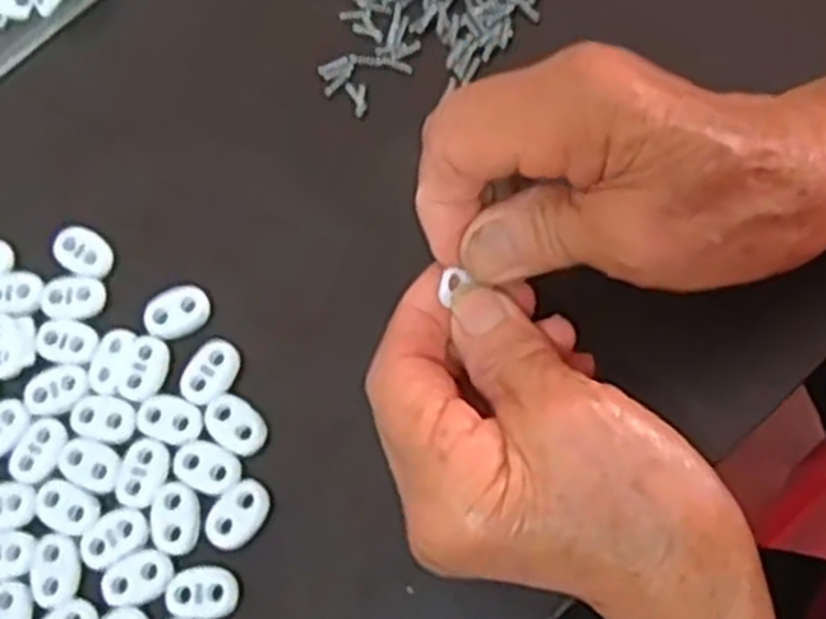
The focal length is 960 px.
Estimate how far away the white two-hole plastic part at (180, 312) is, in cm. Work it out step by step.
Endpoints: (143, 312), (210, 312)
Real size ≈ 2.3 cm
Apparent size = 210 - 143 = 67 px
Depth = focal length * real size / apparent size = 960 * 2.3 / 67 = 33.0 cm
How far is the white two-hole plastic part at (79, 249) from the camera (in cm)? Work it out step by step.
Endpoints: (52, 253), (113, 253)
Real size ≈ 2.2 cm
Apparent size = 113 - 52 = 61 px
Depth = focal length * real size / apparent size = 960 * 2.2 / 61 = 34.6 cm
